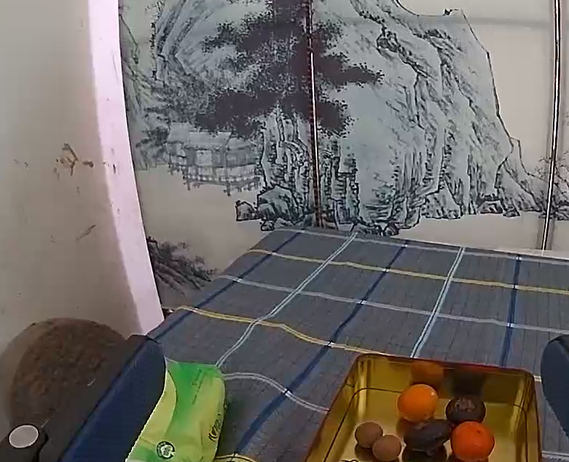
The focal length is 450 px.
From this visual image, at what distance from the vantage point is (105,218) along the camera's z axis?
1.16m

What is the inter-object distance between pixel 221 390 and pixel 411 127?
65.0cm

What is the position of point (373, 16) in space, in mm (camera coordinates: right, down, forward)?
(163, -418, 792)

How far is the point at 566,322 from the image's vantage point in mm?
501

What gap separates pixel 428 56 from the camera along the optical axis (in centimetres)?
78.8

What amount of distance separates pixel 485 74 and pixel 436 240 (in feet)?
1.19

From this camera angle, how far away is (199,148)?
1.03 meters

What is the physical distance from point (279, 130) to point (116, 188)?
504 millimetres

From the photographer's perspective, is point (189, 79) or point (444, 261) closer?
point (444, 261)

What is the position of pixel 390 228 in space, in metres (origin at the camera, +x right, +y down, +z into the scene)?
(0.226, -0.005, 0.946)

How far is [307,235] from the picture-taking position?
0.87 meters

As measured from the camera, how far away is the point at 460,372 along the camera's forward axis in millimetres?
396

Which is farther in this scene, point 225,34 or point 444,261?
point 225,34

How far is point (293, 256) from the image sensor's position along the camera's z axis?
79.6 cm

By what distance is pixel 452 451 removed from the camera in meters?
0.33

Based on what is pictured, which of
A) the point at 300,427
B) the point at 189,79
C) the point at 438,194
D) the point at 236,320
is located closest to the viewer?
the point at 300,427

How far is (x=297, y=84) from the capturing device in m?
0.89

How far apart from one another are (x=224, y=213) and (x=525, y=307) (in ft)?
2.36

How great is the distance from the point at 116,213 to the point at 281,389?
2.939 feet

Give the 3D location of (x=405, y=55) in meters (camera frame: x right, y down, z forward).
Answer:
(0.228, -0.341, 0.802)

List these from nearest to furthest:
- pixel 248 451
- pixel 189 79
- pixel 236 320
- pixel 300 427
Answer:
pixel 248 451
pixel 300 427
pixel 236 320
pixel 189 79

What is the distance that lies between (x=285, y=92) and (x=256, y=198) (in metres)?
0.25

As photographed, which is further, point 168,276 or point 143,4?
point 168,276
